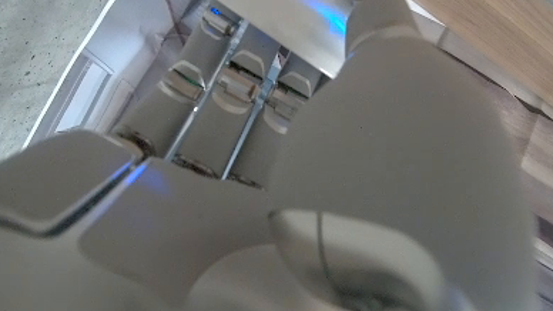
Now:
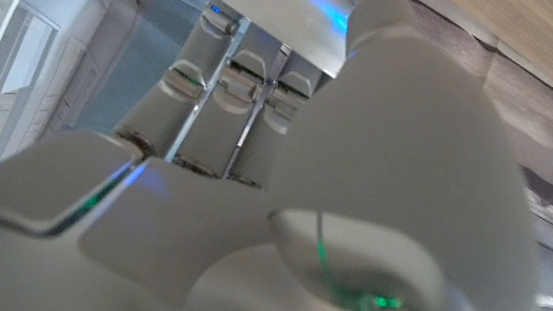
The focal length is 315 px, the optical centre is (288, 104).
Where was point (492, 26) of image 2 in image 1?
[535, 87]
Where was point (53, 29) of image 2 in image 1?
[108, 73]
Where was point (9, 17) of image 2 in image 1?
[72, 63]
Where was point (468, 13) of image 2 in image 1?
[509, 73]
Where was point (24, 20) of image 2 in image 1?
[84, 66]
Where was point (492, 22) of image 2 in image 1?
[535, 83]
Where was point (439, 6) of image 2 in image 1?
[479, 65]
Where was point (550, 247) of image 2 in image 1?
out of view
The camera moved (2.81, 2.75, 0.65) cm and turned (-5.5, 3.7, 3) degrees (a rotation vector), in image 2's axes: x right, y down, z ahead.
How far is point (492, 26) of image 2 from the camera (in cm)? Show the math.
Match in image 1: (535, 87)
Lens distortion: small, but non-square pixels can throw off triangulation
Estimated depth ≈ 57.5 cm
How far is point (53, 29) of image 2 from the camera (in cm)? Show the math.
Match in image 1: (108, 73)
Lens distortion: small, but non-square pixels can throw off triangulation
Estimated depth ≈ 46.8 cm
